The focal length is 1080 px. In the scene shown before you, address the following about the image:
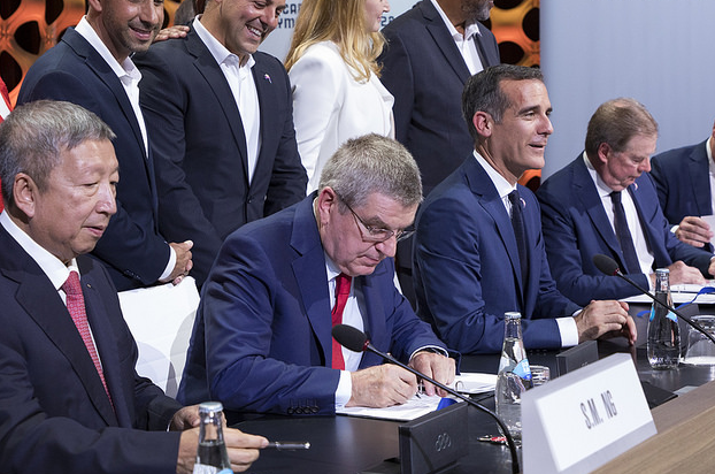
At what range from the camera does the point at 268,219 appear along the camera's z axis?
2386mm

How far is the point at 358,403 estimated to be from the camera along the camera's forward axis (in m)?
2.08

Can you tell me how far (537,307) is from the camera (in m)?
3.14

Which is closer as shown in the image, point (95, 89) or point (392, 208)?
point (392, 208)

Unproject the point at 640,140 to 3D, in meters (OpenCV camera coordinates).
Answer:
(0.94, -0.32, 3.58)

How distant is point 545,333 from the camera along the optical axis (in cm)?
264

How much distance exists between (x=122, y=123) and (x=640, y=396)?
5.57 ft

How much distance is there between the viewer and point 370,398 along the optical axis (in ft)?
6.78

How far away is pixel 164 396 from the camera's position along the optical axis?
2090 mm

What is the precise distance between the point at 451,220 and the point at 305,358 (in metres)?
0.73

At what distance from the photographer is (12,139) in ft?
6.18

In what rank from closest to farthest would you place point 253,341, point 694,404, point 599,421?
point 599,421, point 694,404, point 253,341

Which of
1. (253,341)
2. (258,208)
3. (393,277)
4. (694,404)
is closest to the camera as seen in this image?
(694,404)

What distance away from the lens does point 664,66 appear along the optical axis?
5.30m

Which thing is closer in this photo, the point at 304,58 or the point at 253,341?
the point at 253,341

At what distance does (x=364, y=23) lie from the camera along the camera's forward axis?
3.52m

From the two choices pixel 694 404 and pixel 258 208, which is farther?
pixel 258 208

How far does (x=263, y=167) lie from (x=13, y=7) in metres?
2.66

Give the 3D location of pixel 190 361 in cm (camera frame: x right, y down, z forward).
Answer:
(-37, 27, 236)

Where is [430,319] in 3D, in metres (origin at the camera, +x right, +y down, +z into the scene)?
(0.20, 0.22, 2.88)

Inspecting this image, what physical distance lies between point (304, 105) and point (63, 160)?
171 centimetres

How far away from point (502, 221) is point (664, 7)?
274 cm

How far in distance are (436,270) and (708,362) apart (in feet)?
2.39
